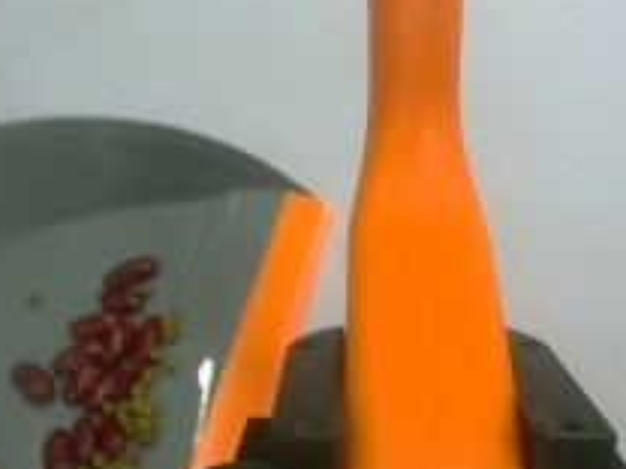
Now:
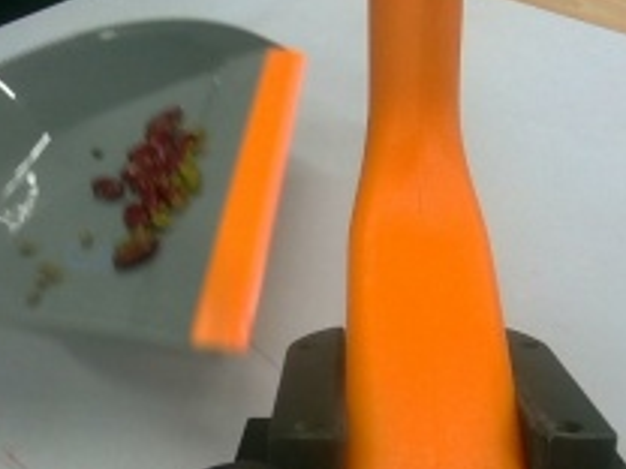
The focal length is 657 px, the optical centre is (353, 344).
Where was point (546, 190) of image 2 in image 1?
[621, 215]
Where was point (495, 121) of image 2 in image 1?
[546, 104]
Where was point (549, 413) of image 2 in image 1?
on the gripper
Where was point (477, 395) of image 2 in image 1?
moved
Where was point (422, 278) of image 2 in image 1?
moved
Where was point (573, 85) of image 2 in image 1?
out of view
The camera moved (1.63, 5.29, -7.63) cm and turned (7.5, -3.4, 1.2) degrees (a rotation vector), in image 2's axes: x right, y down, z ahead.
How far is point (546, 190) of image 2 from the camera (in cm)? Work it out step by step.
In image 1: (621, 215)
Lens distortion: small
Corrected for the turn = (621, 215) rotated by (-7.5, 3.4, -1.2) degrees = (661, 294)
Shift in x = 661 − 546 = 115 px
Pixels from centre = 661 − 353 = 308 px
Depth = (focal length × move right − pixels from centre × move ahead) / shift = (657 × 1.63 − 308 × (-7.63)) / 115 = (1070.91 − (-2350.04)) / 115 = 3420.95 / 115 = 29.7 cm
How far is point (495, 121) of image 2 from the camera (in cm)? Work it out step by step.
In image 1: (546, 104)
Lens distortion: small
Corrected for the turn = (546, 104) rotated by (-7.5, 3.4, -1.2) degrees = (577, 190)
Shift in x = 577 − 495 = 82 px
Pixels from centre = 577 − 353 = 224 px
Depth = (focal length × move right − pixels from centre × move ahead) / shift = (657 × 1.63 − 224 × (-7.63)) / 82 = (1070.91 − (-1709.12)) / 82 = 2780.03 / 82 = 33.9 cm
